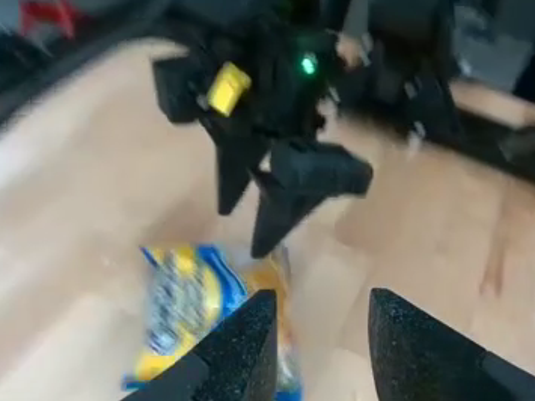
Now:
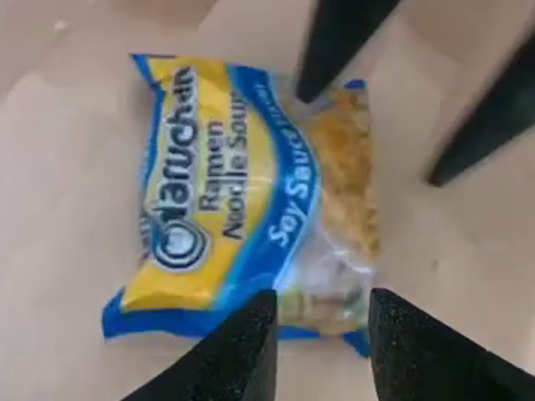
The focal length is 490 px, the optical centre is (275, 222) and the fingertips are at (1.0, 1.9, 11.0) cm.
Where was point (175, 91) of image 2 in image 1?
[164, 264]
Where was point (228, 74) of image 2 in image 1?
[194, 250]
